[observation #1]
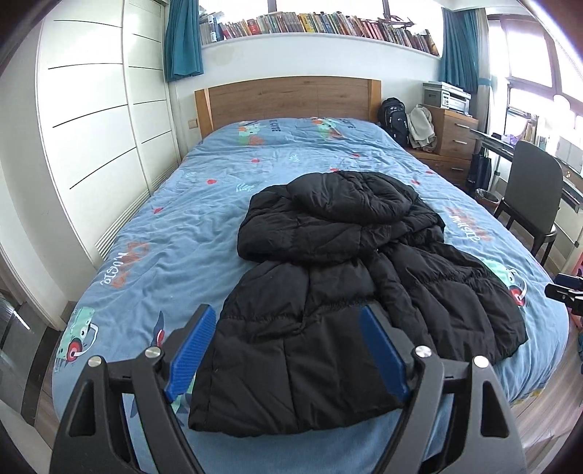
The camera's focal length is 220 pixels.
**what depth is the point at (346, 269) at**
373 millimeters

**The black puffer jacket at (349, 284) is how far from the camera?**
342 millimeters

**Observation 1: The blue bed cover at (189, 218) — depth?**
670 millimeters

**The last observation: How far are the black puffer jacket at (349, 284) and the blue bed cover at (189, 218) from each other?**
548 millimeters

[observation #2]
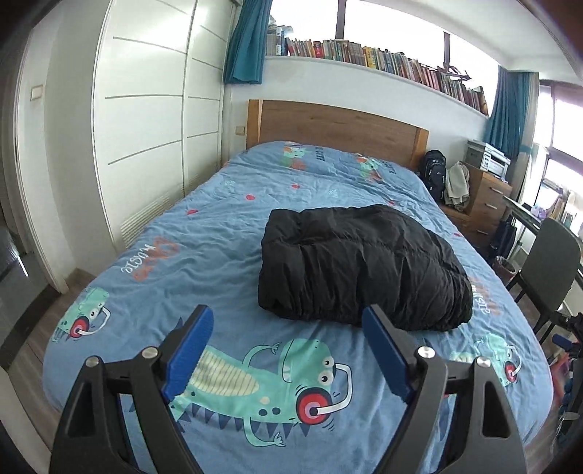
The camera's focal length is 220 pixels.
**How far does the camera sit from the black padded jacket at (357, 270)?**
399 millimeters

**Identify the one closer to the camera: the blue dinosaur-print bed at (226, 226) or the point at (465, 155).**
The blue dinosaur-print bed at (226, 226)

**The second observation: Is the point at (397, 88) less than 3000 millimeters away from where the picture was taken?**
Yes

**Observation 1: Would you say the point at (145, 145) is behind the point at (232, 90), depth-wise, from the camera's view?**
No

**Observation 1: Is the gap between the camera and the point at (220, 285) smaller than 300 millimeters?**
No

